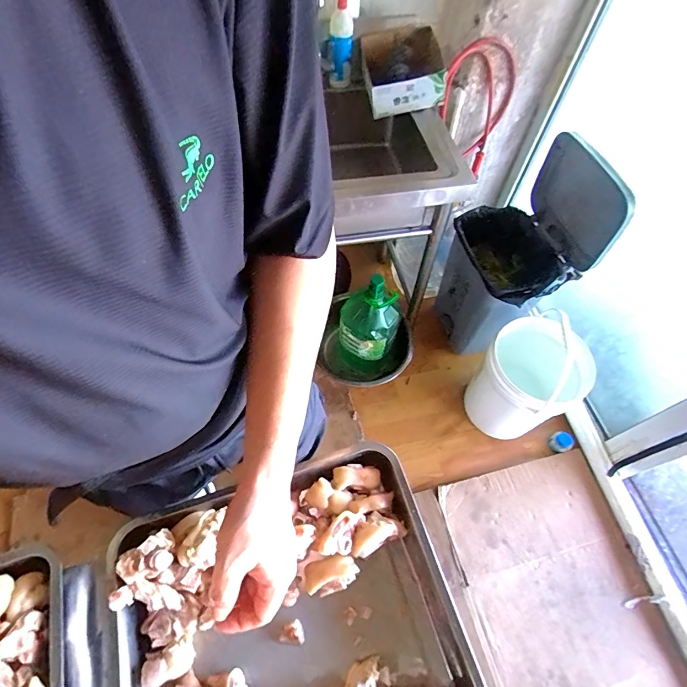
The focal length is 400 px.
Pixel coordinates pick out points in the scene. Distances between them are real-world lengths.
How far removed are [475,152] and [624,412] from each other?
3.629 feet

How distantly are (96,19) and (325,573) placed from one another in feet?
1.798

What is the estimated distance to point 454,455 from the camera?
1.457 meters

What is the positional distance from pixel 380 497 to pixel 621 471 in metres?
1.231

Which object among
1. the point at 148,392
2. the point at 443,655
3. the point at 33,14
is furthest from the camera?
the point at 443,655

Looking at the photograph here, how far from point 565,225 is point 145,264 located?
1.424 metres

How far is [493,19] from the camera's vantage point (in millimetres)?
1188

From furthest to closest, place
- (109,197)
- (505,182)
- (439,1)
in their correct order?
(505,182)
(439,1)
(109,197)

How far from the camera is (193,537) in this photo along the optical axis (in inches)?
19.52

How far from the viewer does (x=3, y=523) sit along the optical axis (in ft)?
4.271

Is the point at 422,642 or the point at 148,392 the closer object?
the point at 148,392

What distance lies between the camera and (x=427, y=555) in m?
0.510

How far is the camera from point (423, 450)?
4.810 ft

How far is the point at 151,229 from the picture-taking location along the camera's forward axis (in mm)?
209

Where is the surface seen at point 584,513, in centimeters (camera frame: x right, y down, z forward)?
(81.0, 57.3, 135.1)

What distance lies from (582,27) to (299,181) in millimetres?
1481

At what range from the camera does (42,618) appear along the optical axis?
47.8cm

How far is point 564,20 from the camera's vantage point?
1.200 metres

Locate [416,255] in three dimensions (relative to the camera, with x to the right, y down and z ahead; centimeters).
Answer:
(29.2, -35.4, 161.6)

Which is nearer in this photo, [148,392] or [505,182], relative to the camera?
[148,392]

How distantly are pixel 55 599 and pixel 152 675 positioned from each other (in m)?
0.149

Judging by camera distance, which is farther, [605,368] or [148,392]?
[605,368]

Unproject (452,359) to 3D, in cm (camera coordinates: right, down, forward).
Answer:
(46.8, 6.7, 171.7)
